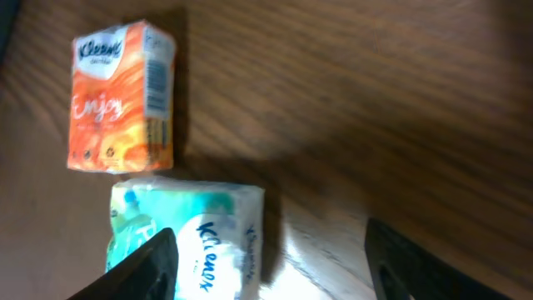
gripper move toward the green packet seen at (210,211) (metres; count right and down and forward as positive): -0.021, -0.004, +0.015
